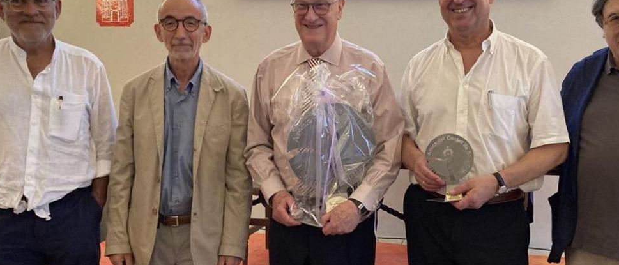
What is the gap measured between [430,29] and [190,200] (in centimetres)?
276

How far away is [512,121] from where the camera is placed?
5.94 ft

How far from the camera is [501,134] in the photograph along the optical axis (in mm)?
1800

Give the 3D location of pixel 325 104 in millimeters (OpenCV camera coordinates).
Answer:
(55, -96, 1809)

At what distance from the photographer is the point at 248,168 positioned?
6.71 feet

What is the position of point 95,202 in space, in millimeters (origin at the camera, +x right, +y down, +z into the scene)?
(-879, 286, 2258)

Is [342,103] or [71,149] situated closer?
[342,103]

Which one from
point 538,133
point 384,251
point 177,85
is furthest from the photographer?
point 384,251

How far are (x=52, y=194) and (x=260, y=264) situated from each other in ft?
7.24

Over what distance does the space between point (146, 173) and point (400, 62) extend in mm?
2713

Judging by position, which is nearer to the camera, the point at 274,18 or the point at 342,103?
the point at 342,103

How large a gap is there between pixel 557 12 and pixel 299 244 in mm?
3090

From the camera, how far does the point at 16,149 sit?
2.12 meters

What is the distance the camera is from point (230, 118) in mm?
2094

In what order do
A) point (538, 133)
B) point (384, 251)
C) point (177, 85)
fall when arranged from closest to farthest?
1. point (538, 133)
2. point (177, 85)
3. point (384, 251)

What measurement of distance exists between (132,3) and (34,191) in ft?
9.94

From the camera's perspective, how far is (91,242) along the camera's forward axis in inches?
87.6

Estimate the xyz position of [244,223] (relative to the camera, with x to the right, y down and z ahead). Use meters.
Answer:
(-0.25, 0.35, 2.11)

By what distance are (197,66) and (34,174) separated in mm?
745

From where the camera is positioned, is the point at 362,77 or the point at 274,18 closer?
the point at 362,77

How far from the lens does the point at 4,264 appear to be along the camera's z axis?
84.2 inches

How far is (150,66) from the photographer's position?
190 inches

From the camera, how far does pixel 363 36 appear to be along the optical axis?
14.2ft
